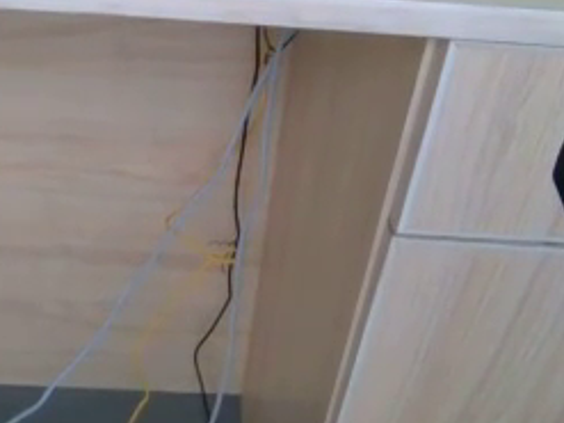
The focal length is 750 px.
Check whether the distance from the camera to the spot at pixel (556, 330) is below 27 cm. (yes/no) no
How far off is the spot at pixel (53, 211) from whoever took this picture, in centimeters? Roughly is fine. 103 cm
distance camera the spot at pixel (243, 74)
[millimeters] 894 mm
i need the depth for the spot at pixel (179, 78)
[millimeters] 896 mm
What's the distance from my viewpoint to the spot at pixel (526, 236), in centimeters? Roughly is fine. 50 cm
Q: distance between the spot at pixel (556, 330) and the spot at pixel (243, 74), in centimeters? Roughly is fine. 49 cm
